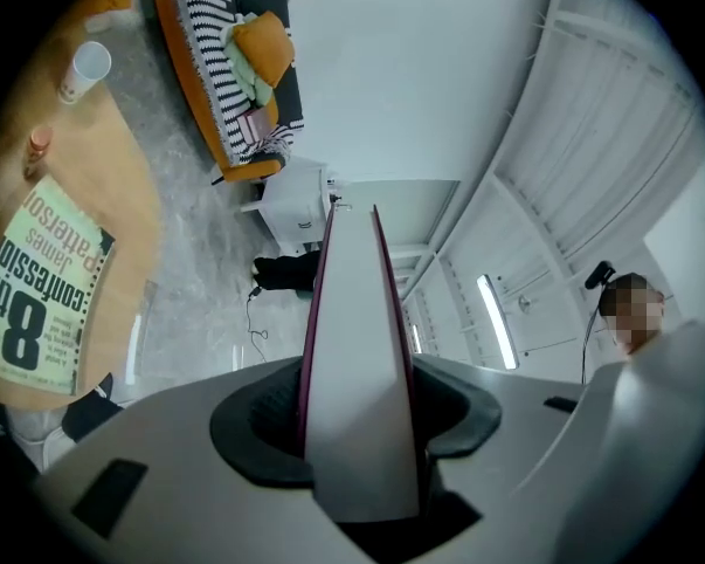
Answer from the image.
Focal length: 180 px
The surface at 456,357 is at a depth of 3.21 m.
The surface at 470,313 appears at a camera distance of 2.71 m.
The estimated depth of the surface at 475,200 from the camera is 1.94 m.
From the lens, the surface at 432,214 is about 2.60 m away.
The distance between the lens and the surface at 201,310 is 0.87 m.
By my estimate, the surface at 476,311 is 2.54 m from the camera.
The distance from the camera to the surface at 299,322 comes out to 2.93 m.
